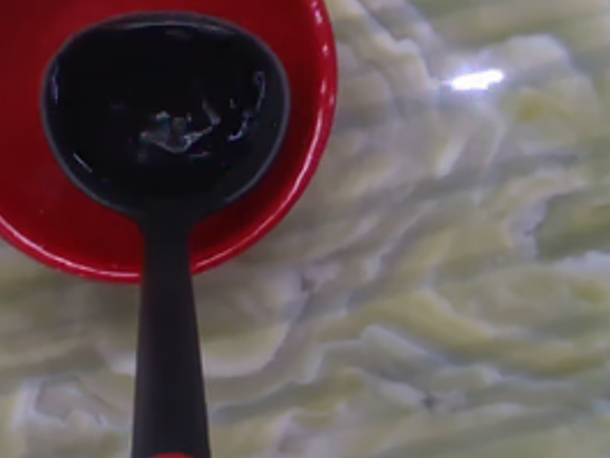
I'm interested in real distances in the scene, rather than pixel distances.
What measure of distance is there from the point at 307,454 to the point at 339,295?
0.08m

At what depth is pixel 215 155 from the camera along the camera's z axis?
31.8cm

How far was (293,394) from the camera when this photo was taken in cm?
48.5

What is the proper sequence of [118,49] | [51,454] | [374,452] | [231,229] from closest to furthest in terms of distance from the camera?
[118,49], [231,229], [51,454], [374,452]

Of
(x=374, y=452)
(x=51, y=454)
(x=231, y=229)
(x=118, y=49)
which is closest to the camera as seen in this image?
(x=118, y=49)

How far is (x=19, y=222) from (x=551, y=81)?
252mm

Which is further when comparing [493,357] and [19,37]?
[493,357]

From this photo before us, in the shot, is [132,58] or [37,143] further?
[37,143]

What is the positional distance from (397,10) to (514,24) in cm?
5.5

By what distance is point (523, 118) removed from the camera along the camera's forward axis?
19.51 inches

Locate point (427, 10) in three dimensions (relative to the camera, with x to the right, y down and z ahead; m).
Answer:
(0.055, -0.099, 0.482)

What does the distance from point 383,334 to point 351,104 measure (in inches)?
4.25

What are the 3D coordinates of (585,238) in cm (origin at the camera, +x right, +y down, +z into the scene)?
(13.1, 0.4, 50.7)

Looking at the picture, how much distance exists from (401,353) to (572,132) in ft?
0.42

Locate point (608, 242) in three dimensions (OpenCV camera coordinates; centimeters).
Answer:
(14.2, 0.7, 50.9)

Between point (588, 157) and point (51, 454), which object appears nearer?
point (51, 454)

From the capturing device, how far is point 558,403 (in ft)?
1.68

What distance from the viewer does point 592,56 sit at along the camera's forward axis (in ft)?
1.64

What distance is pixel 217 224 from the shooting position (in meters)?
0.43

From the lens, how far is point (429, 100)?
48.6cm

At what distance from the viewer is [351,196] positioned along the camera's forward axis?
0.48m

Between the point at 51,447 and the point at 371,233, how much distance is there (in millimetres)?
177

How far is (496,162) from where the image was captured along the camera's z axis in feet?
1.62
